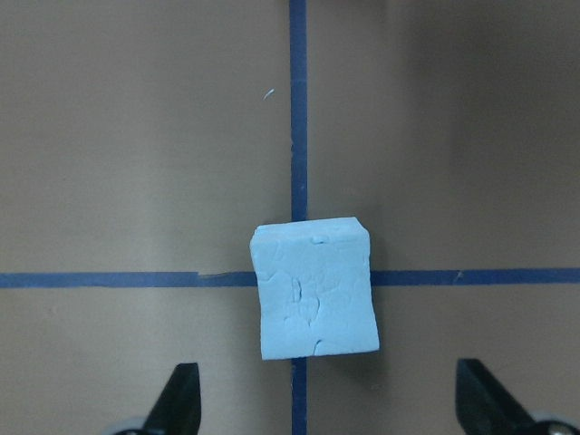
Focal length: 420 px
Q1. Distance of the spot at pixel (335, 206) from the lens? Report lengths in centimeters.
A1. Close to 26 cm.

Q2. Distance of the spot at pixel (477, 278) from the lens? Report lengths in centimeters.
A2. Close to 27 cm.

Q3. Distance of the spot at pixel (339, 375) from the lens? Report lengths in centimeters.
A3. Close to 28 cm.

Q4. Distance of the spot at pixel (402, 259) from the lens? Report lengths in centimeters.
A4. Close to 26 cm.

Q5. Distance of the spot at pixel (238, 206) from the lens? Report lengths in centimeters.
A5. Close to 26 cm.

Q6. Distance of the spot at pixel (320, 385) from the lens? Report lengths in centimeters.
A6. Close to 28 cm.

